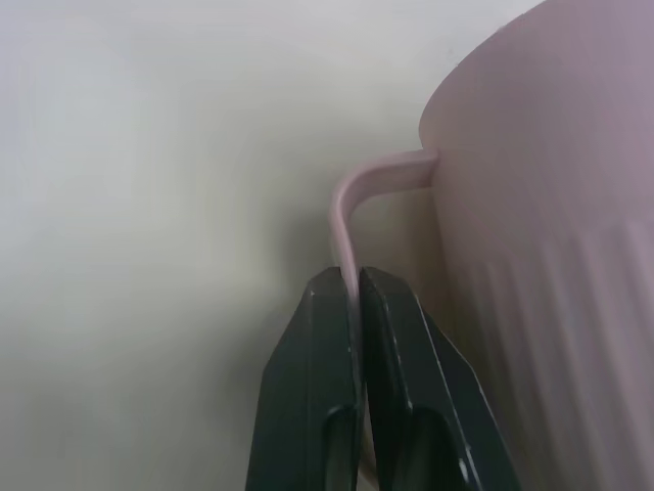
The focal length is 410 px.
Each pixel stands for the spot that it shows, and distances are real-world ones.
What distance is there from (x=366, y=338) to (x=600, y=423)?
3.9 centimetres

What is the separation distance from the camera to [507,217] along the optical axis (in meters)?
0.075

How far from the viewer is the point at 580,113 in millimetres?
69

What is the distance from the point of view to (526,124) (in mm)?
73

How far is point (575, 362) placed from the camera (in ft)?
0.214

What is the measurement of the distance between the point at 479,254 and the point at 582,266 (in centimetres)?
2.0

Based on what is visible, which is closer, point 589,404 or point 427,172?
point 589,404

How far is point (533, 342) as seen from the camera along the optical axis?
71mm

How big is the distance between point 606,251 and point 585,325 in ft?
0.041

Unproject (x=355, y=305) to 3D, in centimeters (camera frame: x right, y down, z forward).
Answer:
(0.6, 1.2, 8.0)

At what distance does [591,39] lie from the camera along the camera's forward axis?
70 mm

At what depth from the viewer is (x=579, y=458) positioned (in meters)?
0.064

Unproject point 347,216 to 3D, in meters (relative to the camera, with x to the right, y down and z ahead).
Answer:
(0.005, -0.007, 0.093)

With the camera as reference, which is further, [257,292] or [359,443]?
[257,292]

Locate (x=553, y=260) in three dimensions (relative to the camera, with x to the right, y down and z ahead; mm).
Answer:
(39, 2, 68)

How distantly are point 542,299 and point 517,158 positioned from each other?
1.02 inches

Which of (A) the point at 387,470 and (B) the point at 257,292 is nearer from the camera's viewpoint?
(A) the point at 387,470

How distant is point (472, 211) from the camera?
0.082m

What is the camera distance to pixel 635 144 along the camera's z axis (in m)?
0.064
